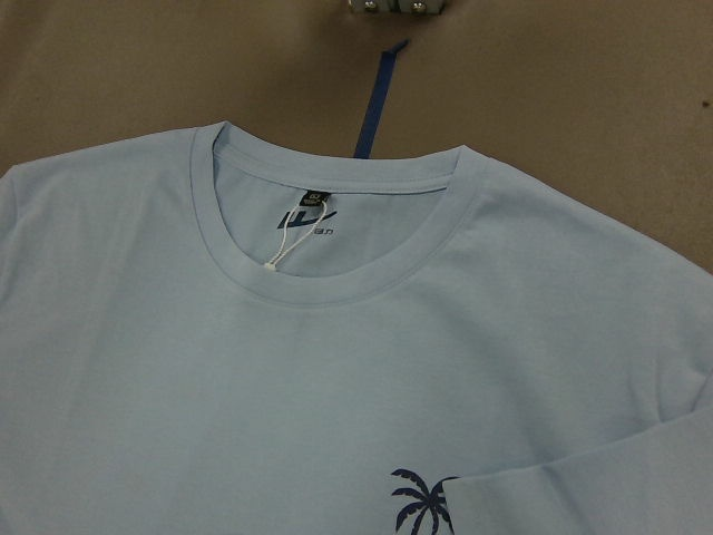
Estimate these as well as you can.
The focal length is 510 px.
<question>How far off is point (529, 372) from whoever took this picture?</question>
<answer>25.8cm</answer>
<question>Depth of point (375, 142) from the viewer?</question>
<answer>32.3cm</answer>
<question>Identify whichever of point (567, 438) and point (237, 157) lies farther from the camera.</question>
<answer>Point (237, 157)</answer>
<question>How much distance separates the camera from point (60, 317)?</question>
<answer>33.6cm</answer>
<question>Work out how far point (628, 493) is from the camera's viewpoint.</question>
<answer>22.7cm</answer>
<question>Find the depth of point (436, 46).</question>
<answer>33.3cm</answer>
